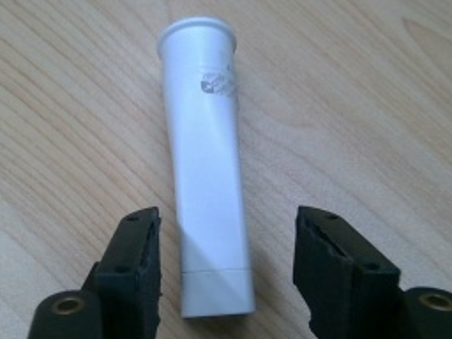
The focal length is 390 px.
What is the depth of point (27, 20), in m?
0.147
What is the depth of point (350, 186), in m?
0.130
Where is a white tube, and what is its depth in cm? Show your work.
Pixel: (196, 41)
Edges: (173, 169), (239, 164)
Size in pixels = √((239 − 173)² + (169 − 164)²) = 66 px
True size ≈ 1.9 cm
Distance from the camera = focal length × true size ÷ size in pixels = 390 × 1.9 ÷ 66 = 11.2 cm
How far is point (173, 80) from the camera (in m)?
0.116
